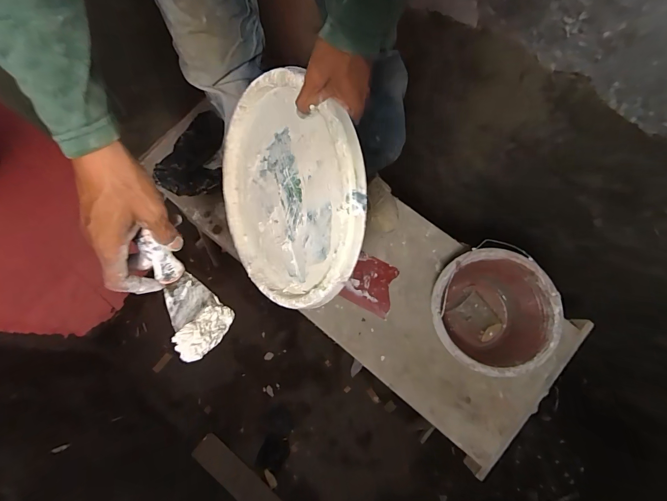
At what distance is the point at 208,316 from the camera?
42.5 centimetres

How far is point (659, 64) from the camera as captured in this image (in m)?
0.67

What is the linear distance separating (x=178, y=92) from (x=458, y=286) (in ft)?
3.51

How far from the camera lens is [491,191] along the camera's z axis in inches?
53.23

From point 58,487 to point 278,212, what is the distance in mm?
1488

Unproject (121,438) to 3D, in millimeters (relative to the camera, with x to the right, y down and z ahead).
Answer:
(-1027, 908, 1663)

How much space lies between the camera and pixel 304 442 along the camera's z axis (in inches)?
80.46

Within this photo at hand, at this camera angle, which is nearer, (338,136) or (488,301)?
(338,136)

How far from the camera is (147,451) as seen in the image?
5.627 feet

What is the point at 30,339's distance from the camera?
1778mm

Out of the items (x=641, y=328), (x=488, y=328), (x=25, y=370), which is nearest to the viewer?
(x=488, y=328)

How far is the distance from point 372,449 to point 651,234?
5.659 ft

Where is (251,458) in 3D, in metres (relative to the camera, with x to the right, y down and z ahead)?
(-0.483, 1.223, 2.017)

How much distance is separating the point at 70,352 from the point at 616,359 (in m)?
2.79

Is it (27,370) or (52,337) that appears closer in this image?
(27,370)

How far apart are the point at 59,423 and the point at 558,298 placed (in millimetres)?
1890

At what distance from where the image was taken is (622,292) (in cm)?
131.3

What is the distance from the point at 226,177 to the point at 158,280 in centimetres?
22.6

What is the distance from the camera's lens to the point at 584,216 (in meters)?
1.16

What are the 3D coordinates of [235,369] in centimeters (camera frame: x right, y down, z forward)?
(-63.2, 76.5, 220.3)

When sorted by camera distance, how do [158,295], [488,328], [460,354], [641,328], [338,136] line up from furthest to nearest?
[158,295] → [641,328] → [488,328] → [460,354] → [338,136]

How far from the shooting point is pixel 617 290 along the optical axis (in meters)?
1.32

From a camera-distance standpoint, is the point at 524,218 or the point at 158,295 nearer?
the point at 524,218
